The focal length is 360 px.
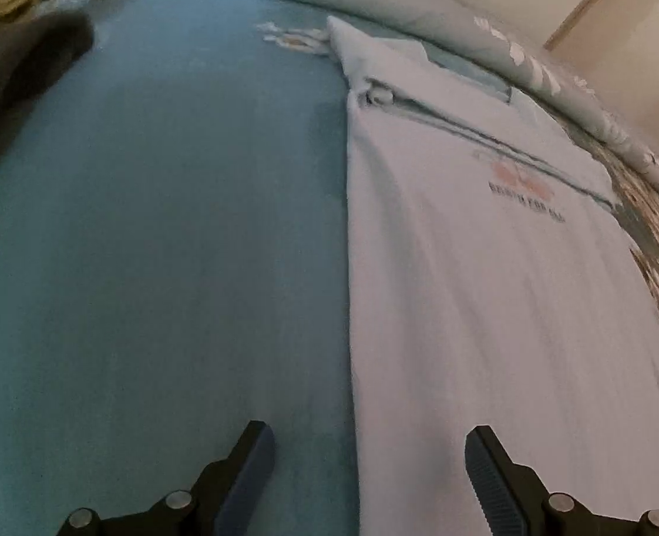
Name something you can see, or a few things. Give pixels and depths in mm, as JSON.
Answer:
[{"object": "pale blue t-shirt", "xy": [477, 296], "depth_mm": 175}, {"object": "bed", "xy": [124, 272], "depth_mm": 131}]

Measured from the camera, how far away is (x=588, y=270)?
0.243 metres

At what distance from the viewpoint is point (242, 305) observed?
0.457ft

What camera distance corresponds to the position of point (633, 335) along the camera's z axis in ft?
0.716

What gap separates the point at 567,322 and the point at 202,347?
0.682ft

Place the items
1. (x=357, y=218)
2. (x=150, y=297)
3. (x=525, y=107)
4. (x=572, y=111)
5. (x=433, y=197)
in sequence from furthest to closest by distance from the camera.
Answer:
(x=572, y=111)
(x=525, y=107)
(x=433, y=197)
(x=357, y=218)
(x=150, y=297)

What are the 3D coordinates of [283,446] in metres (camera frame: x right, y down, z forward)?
(-0.017, 0.061, 0.113)

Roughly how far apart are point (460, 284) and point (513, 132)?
251 millimetres

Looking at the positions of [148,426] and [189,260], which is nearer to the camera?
[148,426]

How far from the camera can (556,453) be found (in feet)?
0.441

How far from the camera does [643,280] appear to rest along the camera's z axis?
286mm

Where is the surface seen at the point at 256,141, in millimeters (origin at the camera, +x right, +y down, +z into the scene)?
(-43, -75, 201)

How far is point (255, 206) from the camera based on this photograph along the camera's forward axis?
17.1cm

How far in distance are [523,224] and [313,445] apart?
21.5 centimetres

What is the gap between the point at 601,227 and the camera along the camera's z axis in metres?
0.304

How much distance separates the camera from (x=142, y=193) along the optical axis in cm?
15.6

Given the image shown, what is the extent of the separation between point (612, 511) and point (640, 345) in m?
0.161

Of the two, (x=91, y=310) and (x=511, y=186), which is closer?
(x=91, y=310)
